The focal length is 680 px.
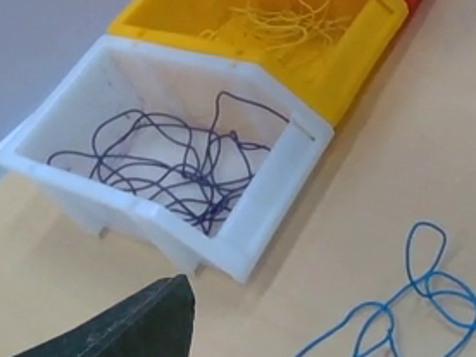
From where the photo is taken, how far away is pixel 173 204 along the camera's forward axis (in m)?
0.486

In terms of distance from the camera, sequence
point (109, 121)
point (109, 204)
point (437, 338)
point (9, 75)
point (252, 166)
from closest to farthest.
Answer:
point (437, 338) < point (109, 204) < point (252, 166) < point (109, 121) < point (9, 75)

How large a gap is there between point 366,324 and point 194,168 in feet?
0.603

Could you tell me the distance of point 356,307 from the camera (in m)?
0.393

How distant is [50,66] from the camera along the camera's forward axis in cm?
62.8

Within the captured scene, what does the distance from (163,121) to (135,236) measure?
101 mm

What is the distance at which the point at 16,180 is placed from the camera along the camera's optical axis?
1.900 feet

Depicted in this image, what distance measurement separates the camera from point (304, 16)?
0.545 metres

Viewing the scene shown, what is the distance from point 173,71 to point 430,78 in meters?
0.182

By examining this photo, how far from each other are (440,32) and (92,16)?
311 millimetres

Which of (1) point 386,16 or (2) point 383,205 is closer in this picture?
(2) point 383,205

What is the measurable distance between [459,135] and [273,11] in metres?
0.203

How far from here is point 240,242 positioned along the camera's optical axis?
1.309 ft

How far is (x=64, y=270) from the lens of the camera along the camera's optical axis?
1.637ft

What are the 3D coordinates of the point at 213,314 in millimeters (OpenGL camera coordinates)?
(-15, -85, -428)

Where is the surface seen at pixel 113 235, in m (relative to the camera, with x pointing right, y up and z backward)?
(-0.086, -0.041, -0.502)

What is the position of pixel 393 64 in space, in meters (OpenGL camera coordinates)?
(0.118, 0.086, -0.503)

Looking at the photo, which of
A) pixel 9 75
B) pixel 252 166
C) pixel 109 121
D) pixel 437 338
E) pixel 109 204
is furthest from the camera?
pixel 9 75

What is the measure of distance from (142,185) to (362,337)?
207mm

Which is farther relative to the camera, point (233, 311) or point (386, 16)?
point (386, 16)

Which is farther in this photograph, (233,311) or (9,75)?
(9,75)

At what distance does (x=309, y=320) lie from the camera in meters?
0.400

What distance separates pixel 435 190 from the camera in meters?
0.421
